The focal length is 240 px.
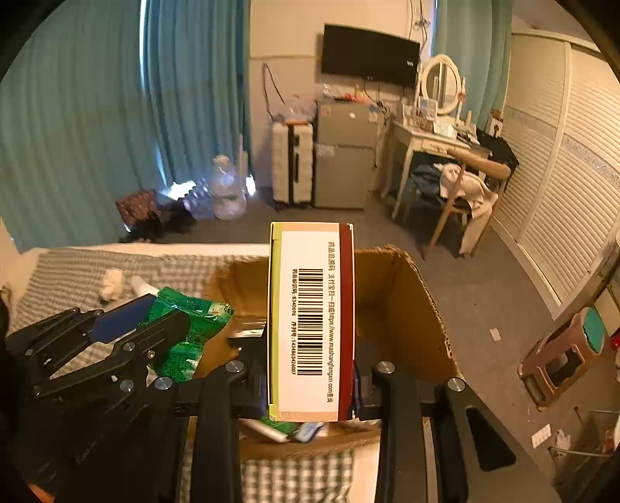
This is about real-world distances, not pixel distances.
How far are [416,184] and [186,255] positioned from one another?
4.401 feet

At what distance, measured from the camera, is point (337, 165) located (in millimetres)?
1541

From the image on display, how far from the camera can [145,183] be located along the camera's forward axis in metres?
1.68

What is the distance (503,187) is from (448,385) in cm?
158.4

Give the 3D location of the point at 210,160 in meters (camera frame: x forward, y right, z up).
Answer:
(1.902, -0.900, 0.896)

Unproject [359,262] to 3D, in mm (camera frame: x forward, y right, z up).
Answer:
(324, 68, -4)

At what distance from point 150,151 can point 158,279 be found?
190.5 cm

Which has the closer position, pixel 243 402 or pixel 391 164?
pixel 243 402

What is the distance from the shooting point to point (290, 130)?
135.6 centimetres

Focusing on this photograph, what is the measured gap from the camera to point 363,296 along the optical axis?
0.38 metres

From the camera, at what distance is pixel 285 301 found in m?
0.09

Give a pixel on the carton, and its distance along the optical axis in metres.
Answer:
[312, 321], 0.083 metres

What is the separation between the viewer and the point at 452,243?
1.56 metres

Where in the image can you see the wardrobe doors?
[561,163]

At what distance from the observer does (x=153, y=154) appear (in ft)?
5.52

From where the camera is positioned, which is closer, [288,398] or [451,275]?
[288,398]

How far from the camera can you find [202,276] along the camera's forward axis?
1.508ft

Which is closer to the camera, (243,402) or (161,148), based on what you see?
(243,402)

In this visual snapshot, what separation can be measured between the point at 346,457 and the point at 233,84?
7.057 feet
